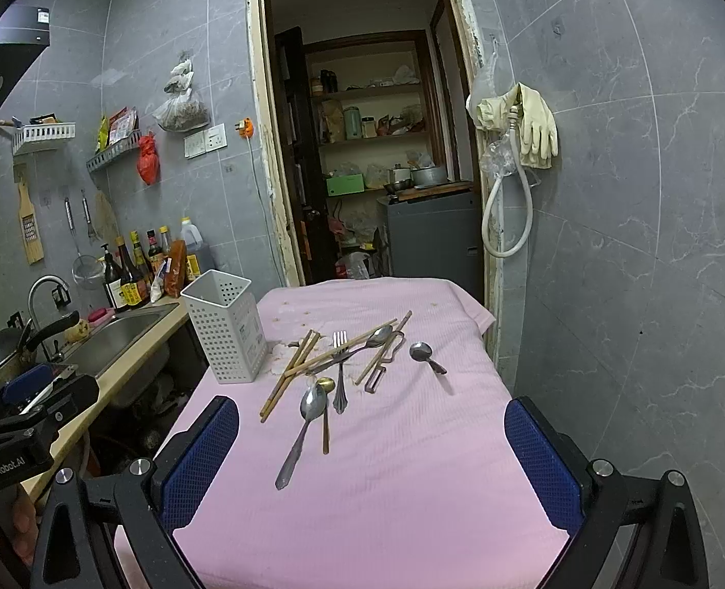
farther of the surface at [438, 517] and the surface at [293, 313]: the surface at [293, 313]
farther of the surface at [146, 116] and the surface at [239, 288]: the surface at [146, 116]
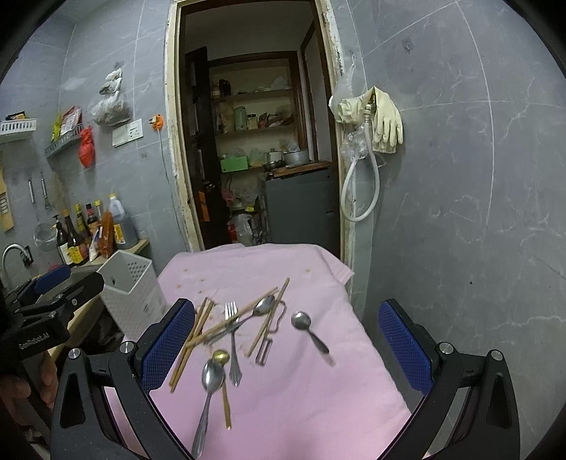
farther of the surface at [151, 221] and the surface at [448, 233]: the surface at [151, 221]
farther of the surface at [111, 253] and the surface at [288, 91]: the surface at [288, 91]
